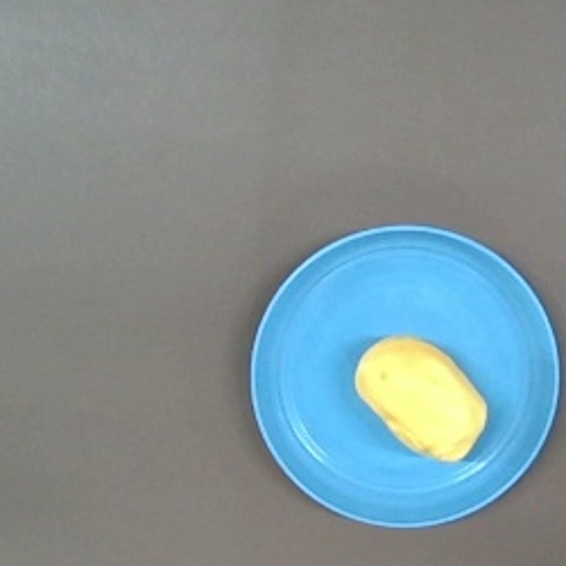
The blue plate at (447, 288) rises 19 millimetres from the work surface.
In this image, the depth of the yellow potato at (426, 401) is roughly 540 millimetres.
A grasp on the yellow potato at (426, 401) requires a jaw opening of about 58 millimetres.
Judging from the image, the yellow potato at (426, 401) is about 89 millimetres long.
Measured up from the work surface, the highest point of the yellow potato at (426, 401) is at 48 millimetres.
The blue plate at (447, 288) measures 197 millimetres across.
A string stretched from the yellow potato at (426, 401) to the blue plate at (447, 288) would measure 78 millimetres.
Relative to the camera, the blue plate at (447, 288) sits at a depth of 564 millimetres.
